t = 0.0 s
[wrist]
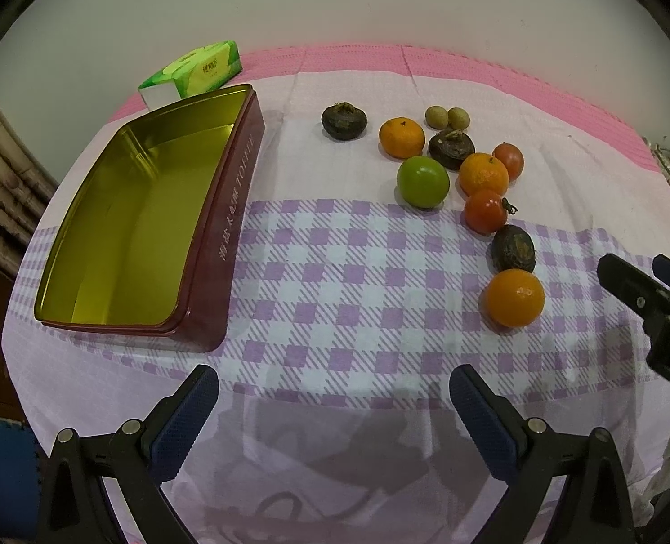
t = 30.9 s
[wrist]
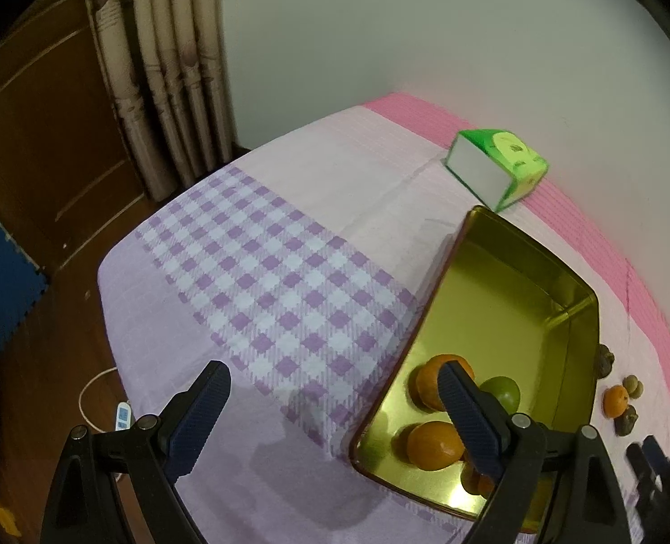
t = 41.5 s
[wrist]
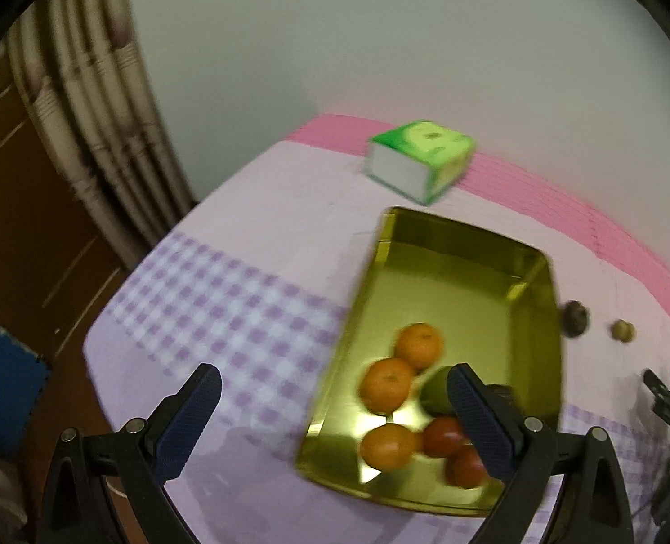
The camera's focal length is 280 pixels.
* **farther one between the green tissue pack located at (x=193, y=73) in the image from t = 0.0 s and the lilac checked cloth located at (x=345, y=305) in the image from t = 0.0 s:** green tissue pack
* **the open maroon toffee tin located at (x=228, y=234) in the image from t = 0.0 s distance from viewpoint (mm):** 172
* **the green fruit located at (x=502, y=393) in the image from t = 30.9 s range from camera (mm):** 154
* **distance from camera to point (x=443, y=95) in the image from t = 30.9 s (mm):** 423
